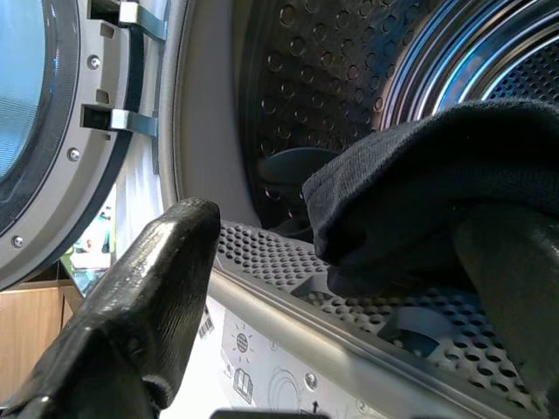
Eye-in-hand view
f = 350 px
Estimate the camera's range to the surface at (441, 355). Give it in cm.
11.8 cm
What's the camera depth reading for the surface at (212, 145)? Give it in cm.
33.4 cm
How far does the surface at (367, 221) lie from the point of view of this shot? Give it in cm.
10.2 cm
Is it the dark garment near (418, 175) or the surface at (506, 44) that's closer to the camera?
the dark garment near (418, 175)
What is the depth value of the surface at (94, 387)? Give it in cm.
5.8 cm
